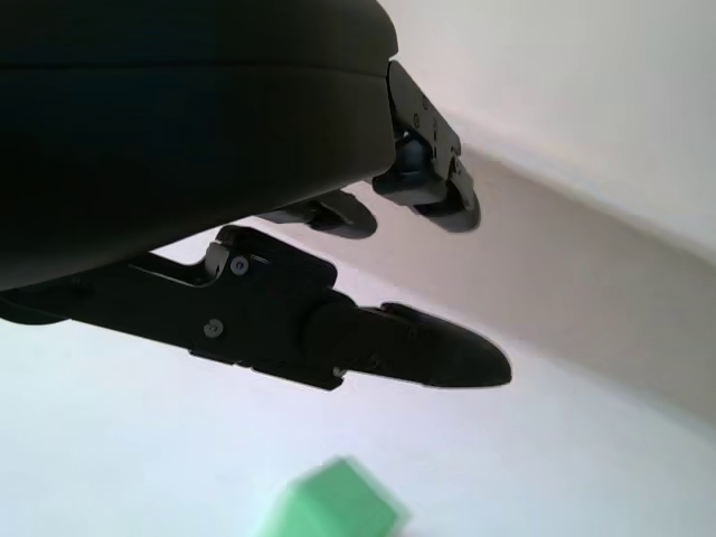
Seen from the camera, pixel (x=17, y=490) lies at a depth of 26.9 centimeters.
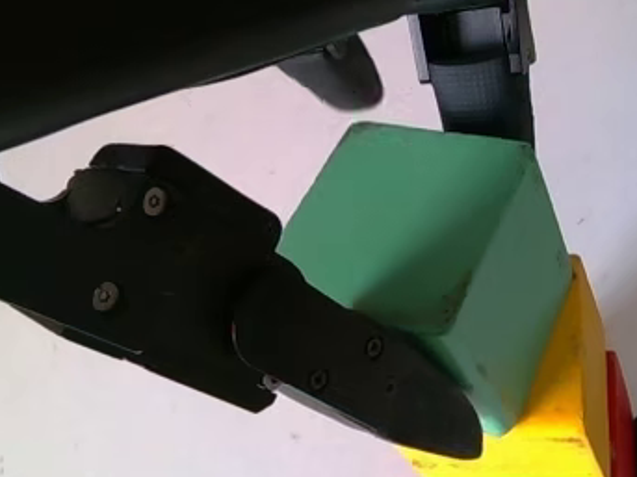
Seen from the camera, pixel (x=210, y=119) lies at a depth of 40.2 centimeters.
